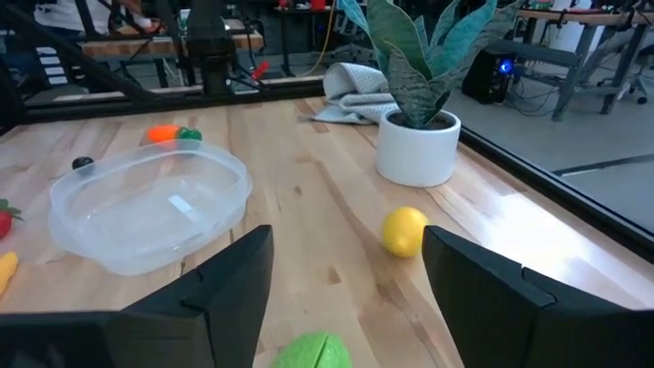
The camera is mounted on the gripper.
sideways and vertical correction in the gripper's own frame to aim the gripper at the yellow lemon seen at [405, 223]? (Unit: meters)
Move the gripper 0.060 m to the right and 0.082 m down.
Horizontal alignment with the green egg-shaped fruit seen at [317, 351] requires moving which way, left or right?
Left, that's it.
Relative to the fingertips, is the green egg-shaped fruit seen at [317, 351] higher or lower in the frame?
In the frame, the green egg-shaped fruit seen at [317, 351] appears lower than the fingertips.
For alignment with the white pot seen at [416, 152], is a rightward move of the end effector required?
Yes
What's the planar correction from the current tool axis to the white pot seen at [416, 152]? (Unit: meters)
The in-plane displacement from the gripper axis to the white pot seen at [416, 152] amounts to 0.096 m to the right and 0.049 m down.
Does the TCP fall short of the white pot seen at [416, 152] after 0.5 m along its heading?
No
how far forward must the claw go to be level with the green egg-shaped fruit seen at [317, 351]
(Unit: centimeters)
Approximately 4.0 cm.
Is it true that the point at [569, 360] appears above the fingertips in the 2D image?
No.
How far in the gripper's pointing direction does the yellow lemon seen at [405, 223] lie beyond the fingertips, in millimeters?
About 168 mm, forward only.
